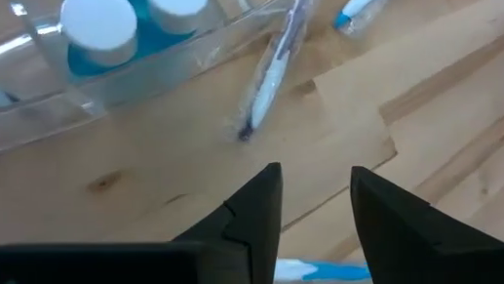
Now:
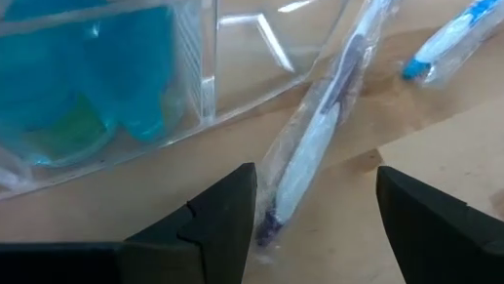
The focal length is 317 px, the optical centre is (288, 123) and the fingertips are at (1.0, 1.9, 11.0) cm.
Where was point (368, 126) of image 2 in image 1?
[307, 64]
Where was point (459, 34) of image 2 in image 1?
out of view
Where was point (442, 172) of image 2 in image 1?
[352, 92]
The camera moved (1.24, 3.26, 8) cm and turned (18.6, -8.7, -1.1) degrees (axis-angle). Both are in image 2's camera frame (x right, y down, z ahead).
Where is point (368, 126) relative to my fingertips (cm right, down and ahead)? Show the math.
Same point in image 1: (307, 64)
Lens distortion: small
Without the rotation = (307, 64) rotated by (-18.6, 8.7, 1.1) degrees = (356, 169)
Parallax in y = 169 - 126 = 43 px
Pixels from centre = 169 - 123 = 46 px
Depth = (focal length × move down - pixels from centre × move ahead) / parallax = (317 × 3.26 - 46 × 8) / 43 = (1033.42 - 368) / 43 = 665.42 / 43 = 15.5 cm
Right of the camera = (x - centre x) × depth / focal length = (368 - 288) × 15.5 / 317 = 3.9 cm
Down from the camera = (y - centre y) × depth / focal length = (126 - 123) × 15.5 / 317 = 0.1 cm
From the fingertips = (right, down, depth) - fingertips = (3.9, 0.1, 15.5) - (1.0, 1.9, 11.0) = (2.9, -1.8, 4.5) cm
If I closed now, would that point be between the fingertips? no
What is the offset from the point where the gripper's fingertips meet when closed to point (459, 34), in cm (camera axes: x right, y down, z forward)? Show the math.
Same point in image 1: out of view, so can't triangulate
Depth by eye ≈ 19.0 cm
Right of the camera ≈ 10.4 cm
Down from the camera ≈ -5.4 cm
From the fingertips = (right, down, depth) - fingertips = (10.4, -5.4, 19.0) - (1.0, 1.9, 11.0) = (9.4, -7.3, 8.0) cm
If I closed now, would that point be between the fingertips? no
